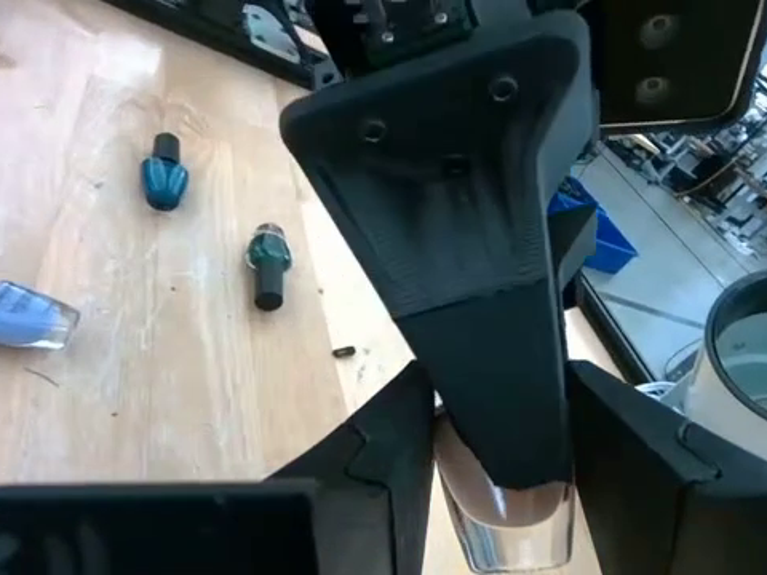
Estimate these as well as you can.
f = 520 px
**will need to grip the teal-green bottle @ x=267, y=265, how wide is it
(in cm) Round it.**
That'd be about 2 cm.

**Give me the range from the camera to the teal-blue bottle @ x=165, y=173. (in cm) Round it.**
I'd say 30 cm.

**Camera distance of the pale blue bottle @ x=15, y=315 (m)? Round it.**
Its depth is about 0.20 m.

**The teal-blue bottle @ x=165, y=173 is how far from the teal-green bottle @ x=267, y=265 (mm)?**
About 83 mm, straight-line.

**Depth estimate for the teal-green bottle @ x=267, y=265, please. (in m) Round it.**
Roughly 0.30 m.

